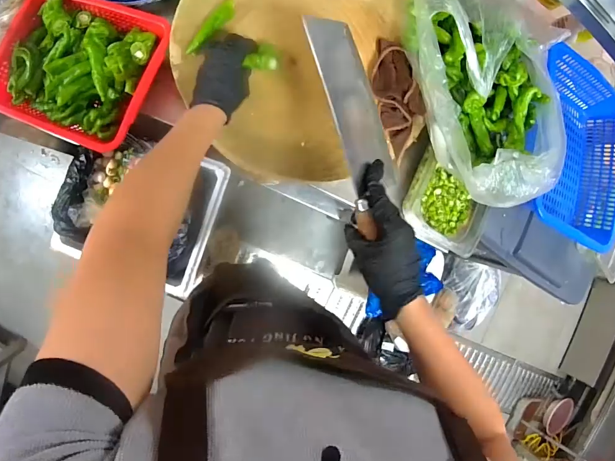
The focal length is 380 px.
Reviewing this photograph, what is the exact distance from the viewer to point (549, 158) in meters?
0.527

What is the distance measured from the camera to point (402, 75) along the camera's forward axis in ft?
1.813

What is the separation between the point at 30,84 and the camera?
1.613 ft

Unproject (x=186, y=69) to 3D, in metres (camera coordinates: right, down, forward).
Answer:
(-0.173, -0.237, 0.507)

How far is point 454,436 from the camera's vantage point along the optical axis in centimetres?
22.1

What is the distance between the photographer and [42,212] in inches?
48.61

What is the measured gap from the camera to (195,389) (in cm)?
21.5

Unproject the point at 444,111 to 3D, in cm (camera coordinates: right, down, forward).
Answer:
(19.1, -16.4, 49.0)

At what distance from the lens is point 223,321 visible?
504mm

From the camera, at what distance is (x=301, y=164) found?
0.560 metres

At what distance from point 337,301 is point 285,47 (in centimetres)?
109.4

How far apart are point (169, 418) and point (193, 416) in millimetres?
14

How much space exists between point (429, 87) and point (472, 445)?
44.9 centimetres

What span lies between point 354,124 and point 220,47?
0.208 m

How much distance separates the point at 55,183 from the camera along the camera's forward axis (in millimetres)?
1235

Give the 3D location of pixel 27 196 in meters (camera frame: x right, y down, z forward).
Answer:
(-1.120, -0.139, 1.235)
